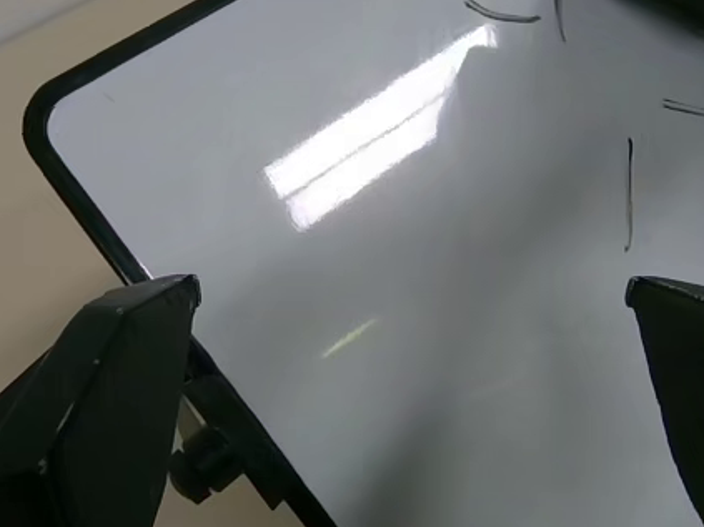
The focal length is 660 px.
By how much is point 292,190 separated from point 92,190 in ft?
0.143

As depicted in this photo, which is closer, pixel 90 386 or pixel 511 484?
pixel 90 386

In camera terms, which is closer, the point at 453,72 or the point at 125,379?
the point at 125,379

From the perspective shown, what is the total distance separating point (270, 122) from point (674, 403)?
0.340 ft

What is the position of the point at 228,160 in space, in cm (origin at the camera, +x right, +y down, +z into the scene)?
(-2.8, -2.4, 15.0)

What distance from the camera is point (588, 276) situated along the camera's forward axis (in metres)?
0.166

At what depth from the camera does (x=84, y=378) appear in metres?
0.067

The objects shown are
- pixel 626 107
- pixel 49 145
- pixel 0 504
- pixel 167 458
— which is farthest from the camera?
pixel 626 107

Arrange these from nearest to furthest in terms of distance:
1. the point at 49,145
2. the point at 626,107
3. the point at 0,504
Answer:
the point at 0,504 < the point at 49,145 < the point at 626,107

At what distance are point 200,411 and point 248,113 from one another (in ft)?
0.222

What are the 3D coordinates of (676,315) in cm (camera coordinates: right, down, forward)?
(4.6, 0.7, 9.2)

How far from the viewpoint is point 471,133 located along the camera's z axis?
167 mm

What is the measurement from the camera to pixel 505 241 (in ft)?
0.536

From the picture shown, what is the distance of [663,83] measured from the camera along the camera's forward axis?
18.3 centimetres

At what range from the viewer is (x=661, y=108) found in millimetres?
182

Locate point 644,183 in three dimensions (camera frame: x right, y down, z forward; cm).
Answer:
(8.0, -2.2, 17.6)

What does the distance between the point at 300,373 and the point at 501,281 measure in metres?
0.054

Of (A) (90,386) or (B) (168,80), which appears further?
(B) (168,80)

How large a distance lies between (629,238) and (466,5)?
0.076 meters

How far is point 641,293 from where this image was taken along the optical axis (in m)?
0.103

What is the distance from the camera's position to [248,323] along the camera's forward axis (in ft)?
0.481

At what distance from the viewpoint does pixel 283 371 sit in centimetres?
14.7

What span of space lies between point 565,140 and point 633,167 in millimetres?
21
